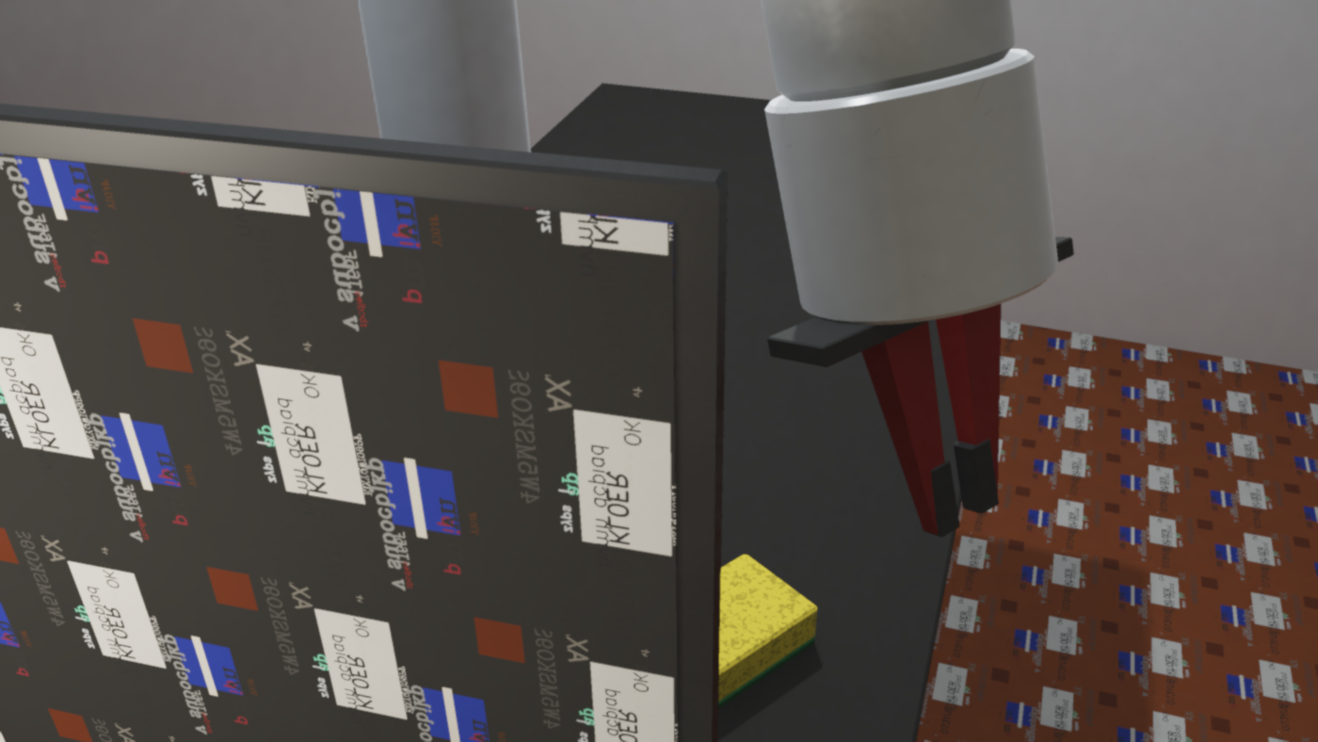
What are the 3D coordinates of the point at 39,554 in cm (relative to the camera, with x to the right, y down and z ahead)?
(-17.9, 5.3, 34.2)

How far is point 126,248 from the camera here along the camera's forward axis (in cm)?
27.0

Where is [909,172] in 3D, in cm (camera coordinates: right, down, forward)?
(6.4, -5.0, 29.9)

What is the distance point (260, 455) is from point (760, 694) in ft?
1.681

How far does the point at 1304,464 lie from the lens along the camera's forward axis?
2.460 meters

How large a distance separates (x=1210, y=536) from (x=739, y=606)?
1.827 metres

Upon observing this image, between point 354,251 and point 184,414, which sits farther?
point 184,414

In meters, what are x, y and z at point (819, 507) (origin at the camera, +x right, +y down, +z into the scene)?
(0.122, 0.104, 0.899)

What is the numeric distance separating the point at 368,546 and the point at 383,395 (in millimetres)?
50

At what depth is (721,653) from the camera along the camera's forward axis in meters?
0.730

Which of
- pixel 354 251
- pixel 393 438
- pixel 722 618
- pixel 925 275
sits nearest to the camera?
pixel 354 251

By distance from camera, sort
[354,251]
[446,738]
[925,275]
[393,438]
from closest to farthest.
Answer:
1. [354,251]
2. [393,438]
3. [925,275]
4. [446,738]

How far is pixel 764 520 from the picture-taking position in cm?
88.7

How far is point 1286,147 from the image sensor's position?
99.43 inches

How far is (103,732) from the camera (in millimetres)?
384

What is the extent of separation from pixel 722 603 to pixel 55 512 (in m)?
0.498

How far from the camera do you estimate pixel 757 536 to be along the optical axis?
872 mm

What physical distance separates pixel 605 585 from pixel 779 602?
0.497 m

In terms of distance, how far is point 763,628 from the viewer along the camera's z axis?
0.747 meters

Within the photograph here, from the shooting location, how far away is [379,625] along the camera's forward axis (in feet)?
1.045

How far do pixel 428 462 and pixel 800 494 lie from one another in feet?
2.150

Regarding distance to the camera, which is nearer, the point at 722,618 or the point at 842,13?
the point at 842,13

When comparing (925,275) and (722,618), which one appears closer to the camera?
(925,275)
